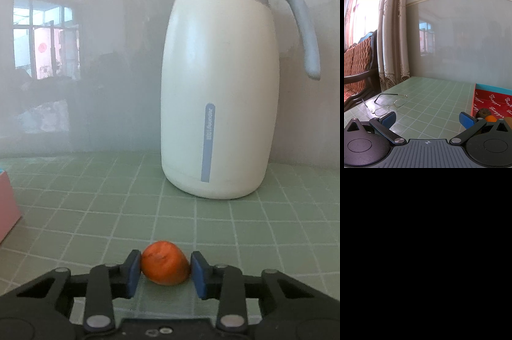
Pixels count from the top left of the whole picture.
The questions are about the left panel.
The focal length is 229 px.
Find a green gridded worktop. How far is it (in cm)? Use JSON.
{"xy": [278, 227], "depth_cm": 20.1}
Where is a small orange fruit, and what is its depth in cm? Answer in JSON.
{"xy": [165, 263], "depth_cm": 14.4}
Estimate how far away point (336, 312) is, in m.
0.05
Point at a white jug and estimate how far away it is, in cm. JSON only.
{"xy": [220, 99], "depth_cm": 18.0}
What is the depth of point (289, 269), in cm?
16.1
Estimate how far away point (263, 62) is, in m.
0.16
